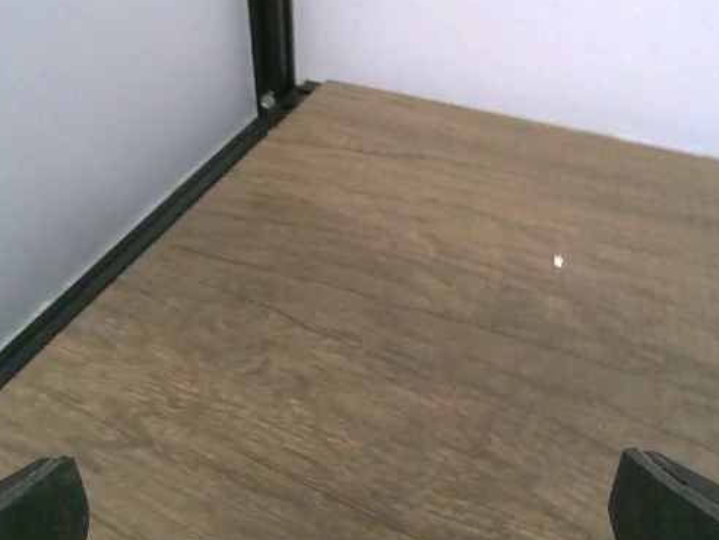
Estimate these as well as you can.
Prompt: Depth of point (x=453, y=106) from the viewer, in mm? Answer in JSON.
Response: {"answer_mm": 469}

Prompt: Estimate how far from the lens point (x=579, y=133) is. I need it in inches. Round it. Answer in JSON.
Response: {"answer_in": 17}

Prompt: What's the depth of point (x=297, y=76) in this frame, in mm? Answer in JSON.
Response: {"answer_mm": 531}

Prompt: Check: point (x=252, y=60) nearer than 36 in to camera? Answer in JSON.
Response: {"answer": true}

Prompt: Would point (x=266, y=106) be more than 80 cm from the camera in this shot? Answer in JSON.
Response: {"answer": false}

